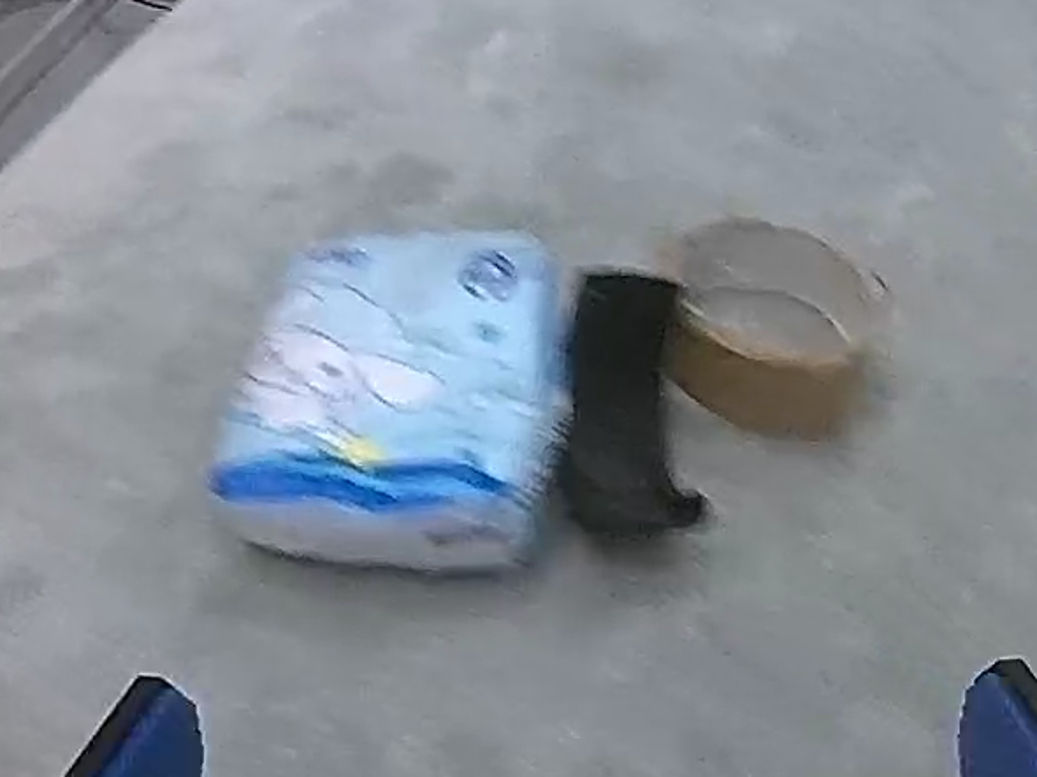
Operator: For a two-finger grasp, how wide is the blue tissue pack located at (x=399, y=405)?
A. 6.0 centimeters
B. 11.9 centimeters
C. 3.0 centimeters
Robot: A
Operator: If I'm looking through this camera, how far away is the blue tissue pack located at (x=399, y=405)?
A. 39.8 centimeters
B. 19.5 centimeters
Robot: B
